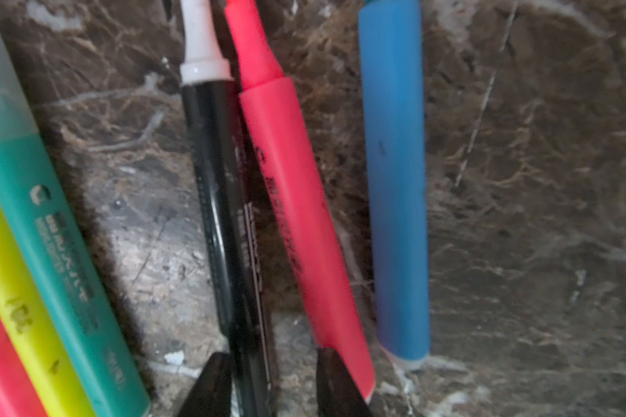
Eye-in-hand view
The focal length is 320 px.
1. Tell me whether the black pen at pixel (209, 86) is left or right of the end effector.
left
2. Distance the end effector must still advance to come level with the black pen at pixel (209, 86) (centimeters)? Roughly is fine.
2cm
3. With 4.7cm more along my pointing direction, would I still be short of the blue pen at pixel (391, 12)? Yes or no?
no
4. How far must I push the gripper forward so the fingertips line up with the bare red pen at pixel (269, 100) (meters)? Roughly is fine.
0.02m
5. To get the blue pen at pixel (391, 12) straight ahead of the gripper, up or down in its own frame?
up
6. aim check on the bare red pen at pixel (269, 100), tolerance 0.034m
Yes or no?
no
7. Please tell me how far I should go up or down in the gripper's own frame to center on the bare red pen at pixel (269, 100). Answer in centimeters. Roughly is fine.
7cm up
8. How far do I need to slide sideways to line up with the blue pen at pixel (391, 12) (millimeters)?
27mm to the right
